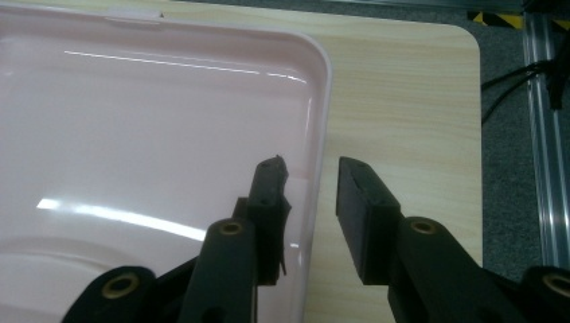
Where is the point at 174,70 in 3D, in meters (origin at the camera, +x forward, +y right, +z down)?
(0.203, -0.077, -0.064)

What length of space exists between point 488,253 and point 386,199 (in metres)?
0.884

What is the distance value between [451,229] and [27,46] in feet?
1.145

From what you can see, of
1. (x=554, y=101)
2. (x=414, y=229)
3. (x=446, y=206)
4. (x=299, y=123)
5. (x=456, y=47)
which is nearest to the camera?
(x=414, y=229)

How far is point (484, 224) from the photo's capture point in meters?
0.776

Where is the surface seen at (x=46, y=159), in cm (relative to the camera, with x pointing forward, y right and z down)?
(20.3, -16.7, -0.2)

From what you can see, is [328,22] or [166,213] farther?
[328,22]

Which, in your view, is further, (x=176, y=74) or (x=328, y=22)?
(x=328, y=22)

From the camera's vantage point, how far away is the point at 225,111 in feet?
0.636

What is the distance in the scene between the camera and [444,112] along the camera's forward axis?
0.783 feet

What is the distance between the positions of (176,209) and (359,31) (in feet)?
0.699

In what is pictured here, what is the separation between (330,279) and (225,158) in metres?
0.117

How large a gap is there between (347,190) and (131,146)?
0.535ft

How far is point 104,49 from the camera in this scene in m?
0.212

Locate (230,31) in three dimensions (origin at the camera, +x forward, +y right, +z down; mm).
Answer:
(178, -33, -80)

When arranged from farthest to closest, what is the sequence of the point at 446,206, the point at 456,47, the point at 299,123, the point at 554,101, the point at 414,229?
1. the point at 554,101
2. the point at 456,47
3. the point at 446,206
4. the point at 299,123
5. the point at 414,229

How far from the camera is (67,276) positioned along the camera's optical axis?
0.599 ft

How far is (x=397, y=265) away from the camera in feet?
0.233

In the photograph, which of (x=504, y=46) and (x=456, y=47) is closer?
(x=456, y=47)

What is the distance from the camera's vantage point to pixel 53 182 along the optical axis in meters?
0.199

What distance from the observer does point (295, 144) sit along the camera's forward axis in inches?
7.13

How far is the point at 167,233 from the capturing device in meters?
0.183
